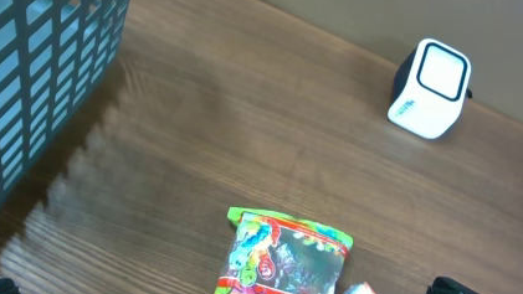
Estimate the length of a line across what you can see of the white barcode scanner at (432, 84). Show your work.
Real size ≈ 13.9 cm
Endpoints: (409, 129), (451, 48)
Size in pixels = √((451 − 409)² + (129 − 48)²) = 91 px
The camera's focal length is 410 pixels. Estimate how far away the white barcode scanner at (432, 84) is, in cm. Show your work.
Distance = focal length × real size ÷ size in pixels = 410 × 13.9 ÷ 91 = 62.6 cm
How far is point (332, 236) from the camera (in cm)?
42.3
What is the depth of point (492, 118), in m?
0.69
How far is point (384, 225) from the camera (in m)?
0.50
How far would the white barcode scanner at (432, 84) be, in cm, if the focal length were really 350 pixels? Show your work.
Distance = focal length × real size ÷ size in pixels = 350 × 13.9 ÷ 91 = 53.5 cm
